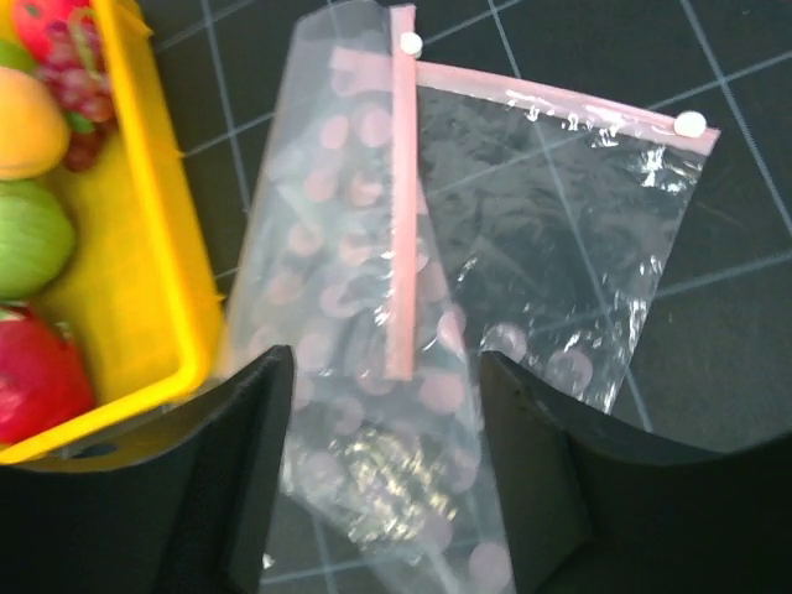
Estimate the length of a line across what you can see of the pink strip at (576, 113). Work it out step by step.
Actual size: about 18.9 cm
Endpoints: (417, 72), (711, 149)
Apparent size = sqrt((711 - 417)^2 + (149 - 72)^2) = 304 px
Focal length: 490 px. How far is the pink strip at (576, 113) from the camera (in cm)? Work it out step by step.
Distance = focal length * actual size / apparent size = 490 * 18.9 / 304 = 30.5 cm
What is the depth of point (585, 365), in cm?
28.2
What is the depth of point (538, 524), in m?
0.091
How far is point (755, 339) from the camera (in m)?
0.259
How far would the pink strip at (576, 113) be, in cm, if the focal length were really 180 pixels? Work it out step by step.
Distance = focal length * actual size / apparent size = 180 * 18.9 / 304 = 11.2 cm
